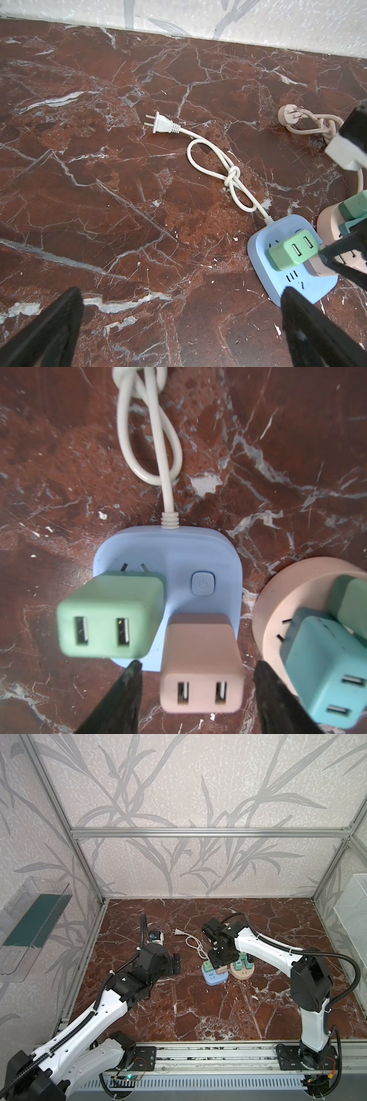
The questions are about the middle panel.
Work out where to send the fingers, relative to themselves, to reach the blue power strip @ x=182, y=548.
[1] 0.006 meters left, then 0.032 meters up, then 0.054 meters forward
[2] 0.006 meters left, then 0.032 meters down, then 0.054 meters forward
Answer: [1] 0.006 meters left, then 0.032 meters up, then 0.054 meters forward
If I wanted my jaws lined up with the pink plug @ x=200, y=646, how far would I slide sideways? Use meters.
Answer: 0.004 meters right
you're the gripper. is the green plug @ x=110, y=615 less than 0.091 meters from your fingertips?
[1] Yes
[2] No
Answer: [1] Yes
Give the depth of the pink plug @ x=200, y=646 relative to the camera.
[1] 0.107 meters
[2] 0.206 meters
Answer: [1] 0.107 meters
